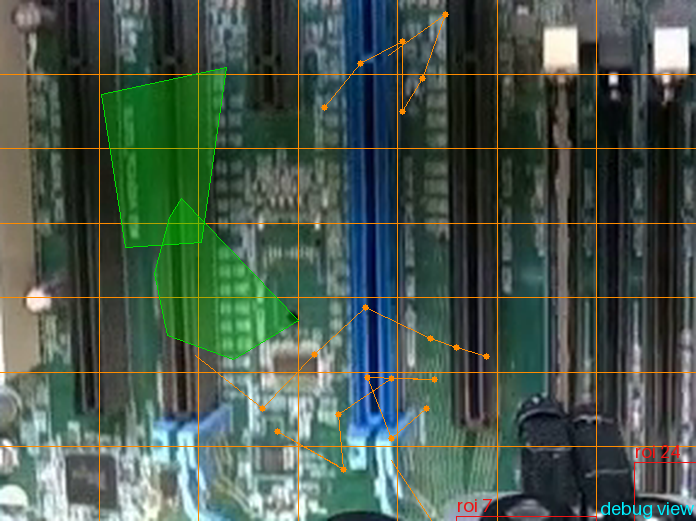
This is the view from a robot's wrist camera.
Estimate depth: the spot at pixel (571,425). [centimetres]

About 14.4 cm

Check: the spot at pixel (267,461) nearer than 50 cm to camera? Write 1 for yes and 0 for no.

1

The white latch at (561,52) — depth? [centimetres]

About 17.0 cm

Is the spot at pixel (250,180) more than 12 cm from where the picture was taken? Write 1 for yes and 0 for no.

1

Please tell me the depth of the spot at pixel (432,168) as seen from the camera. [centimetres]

About 19.8 cm

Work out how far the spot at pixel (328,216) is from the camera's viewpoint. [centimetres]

About 20.5 cm

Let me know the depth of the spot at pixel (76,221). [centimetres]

About 20.9 cm

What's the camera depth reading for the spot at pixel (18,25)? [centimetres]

About 20.1 cm

